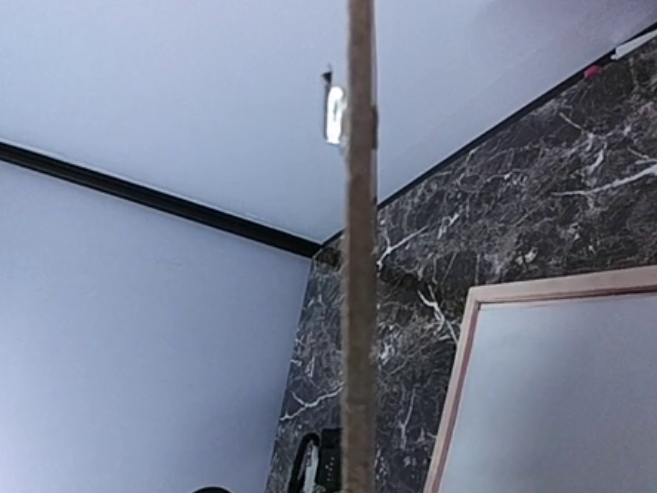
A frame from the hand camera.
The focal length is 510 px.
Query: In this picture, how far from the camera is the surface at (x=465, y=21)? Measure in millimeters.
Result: 452 mm
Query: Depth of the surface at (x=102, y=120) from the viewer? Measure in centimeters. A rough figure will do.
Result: 79 cm
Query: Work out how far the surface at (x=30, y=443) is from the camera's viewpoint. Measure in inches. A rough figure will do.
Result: 32 in
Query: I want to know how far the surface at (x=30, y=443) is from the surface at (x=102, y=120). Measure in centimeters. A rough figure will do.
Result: 61 cm
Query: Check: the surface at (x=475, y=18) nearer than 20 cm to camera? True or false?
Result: False
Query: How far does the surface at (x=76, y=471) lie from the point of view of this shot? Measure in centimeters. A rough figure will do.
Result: 83 cm
